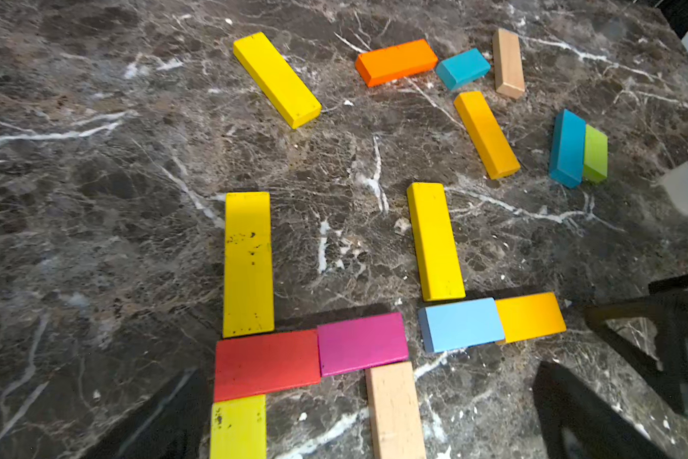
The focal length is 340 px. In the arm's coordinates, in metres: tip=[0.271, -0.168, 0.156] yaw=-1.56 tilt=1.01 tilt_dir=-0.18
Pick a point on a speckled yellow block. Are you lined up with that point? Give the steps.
Speckled yellow block: pixel (240, 443)
Spot straight below the gripper: (304, 385)
Offset right in the image ~ -0.032 m
Offset up in the image ~ -0.027 m
Image right, in the arm's axes = (cos(yaw), sin(yaw)) = (cos(-1.56), sin(-1.56)) = (0.011, -1.000)
Image up, in the arm's axes = (-sin(yaw), cos(yaw)) = (1.000, 0.011)
Move = offset right * image right + offset up * image up = -0.032 * (0.011, -1.000) + (-0.027) * (1.000, 0.011) = (-0.027, 0.032) m
New position = tip + move = (0.271, -0.168) + (-0.027, 0.032) = (0.244, -0.136) m
Distance to move = sqrt((-0.027)**2 + 0.032**2) = 0.042 m
Lined up (within 0.02 m)? 0.042 >= 0.02, so no
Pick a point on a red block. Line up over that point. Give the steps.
Red block: pixel (263, 364)
Spot straight below the gripper: (304, 385)
Offset right in the image ~ -0.025 m
Offset up in the image ~ 0.009 m
Image right, in the arm's axes = (cos(yaw), sin(yaw)) = (cos(-1.56), sin(-1.56)) = (0.011, -1.000)
Image up, in the arm's axes = (-sin(yaw), cos(yaw)) = (1.000, 0.011)
Move = offset right * image right + offset up * image up = -0.025 * (0.011, -1.000) + 0.009 * (1.000, 0.011) = (0.009, 0.025) m
New position = tip + move = (0.271, -0.168) + (0.009, 0.025) = (0.280, -0.143) m
Distance to move = sqrt(0.009**2 + 0.025**2) = 0.027 m
Lined up before moving (within 0.02 m)? 0.027 >= 0.02, so no
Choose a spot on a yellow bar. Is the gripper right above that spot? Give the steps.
Yellow bar: pixel (283, 87)
Spot straight below the gripper: (304, 385)
Offset right in the image ~ -0.038 m
Offset up in the image ~ 0.211 m
Image right, in the arm's axes = (cos(yaw), sin(yaw)) = (cos(-1.56), sin(-1.56)) = (0.011, -1.000)
Image up, in the arm's axes = (-sin(yaw), cos(yaw)) = (1.000, 0.011)
Move = offset right * image right + offset up * image up = -0.038 * (0.011, -1.000) + 0.211 * (1.000, 0.011) = (0.211, 0.040) m
New position = tip + move = (0.271, -0.168) + (0.211, 0.040) = (0.482, -0.128) m
Distance to move = sqrt(0.211**2 + 0.040**2) = 0.215 m
Lined up (within 0.02 m)? 0.215 >= 0.02, so no
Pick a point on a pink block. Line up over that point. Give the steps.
Pink block: pixel (360, 343)
Spot straight below the gripper: (304, 385)
Offset right in the image ~ 0.034 m
Offset up in the image ~ 0.023 m
Image right, in the arm's axes = (cos(yaw), sin(yaw)) = (cos(-1.56), sin(-1.56)) = (0.011, -1.000)
Image up, in the arm's axes = (-sin(yaw), cos(yaw)) = (1.000, 0.011)
Move = offset right * image right + offset up * image up = 0.034 * (0.011, -1.000) + 0.023 * (1.000, 0.011) = (0.023, -0.034) m
New position = tip + move = (0.271, -0.168) + (0.023, -0.034) = (0.294, -0.202) m
Distance to move = sqrt(0.023**2 + (-0.034)**2) = 0.041 m
Lined up before moving (within 0.02 m)? 0.041 >= 0.02, so no
